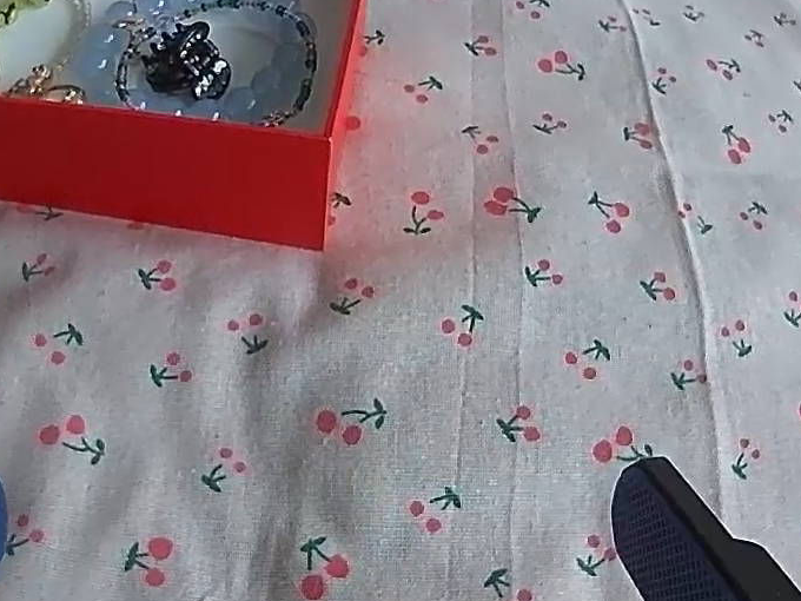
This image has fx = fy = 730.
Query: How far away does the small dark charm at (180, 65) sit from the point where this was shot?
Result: Roughly 20.5 centimetres.
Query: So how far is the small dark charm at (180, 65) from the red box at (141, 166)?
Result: 3.2 centimetres
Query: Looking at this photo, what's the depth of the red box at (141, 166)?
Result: Roughly 20.1 centimetres from the viewpoint.
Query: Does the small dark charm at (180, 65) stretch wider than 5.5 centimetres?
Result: No.
